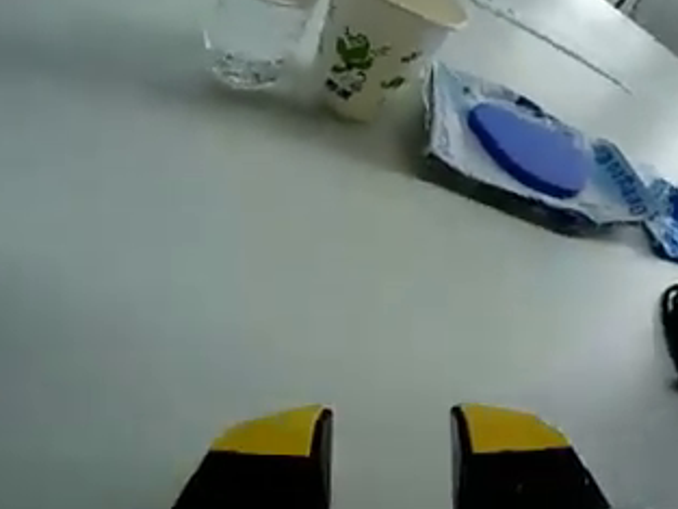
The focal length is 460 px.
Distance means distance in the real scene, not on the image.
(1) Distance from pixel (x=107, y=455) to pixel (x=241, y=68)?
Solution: 19.4 centimeters.
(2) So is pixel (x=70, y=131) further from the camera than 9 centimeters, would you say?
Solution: Yes.
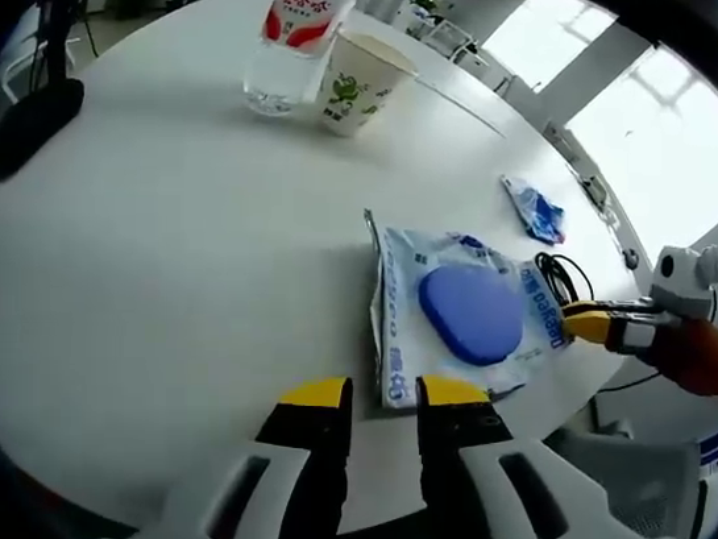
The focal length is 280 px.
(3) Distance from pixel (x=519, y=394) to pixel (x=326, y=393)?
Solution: 17.2 centimeters.
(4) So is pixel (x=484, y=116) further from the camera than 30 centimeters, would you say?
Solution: Yes.
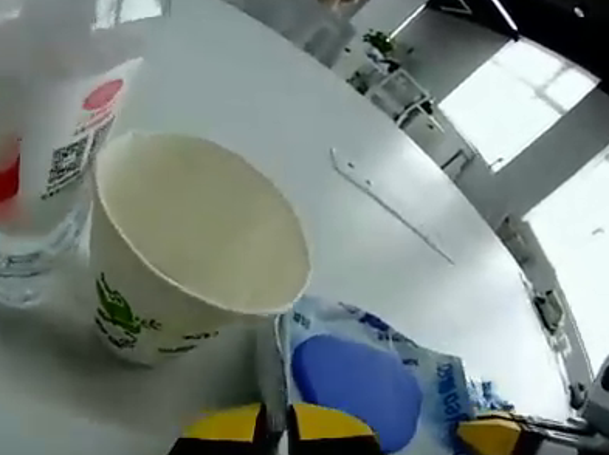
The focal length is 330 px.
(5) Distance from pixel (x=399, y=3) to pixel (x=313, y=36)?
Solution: 538.1 centimeters.
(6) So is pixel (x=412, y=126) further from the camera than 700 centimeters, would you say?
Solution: No.
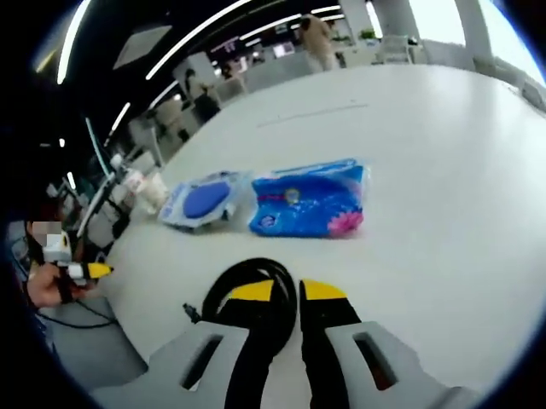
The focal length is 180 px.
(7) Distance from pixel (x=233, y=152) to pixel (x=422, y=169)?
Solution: 37.8 centimeters.
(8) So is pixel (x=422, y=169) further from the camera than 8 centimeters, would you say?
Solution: Yes.
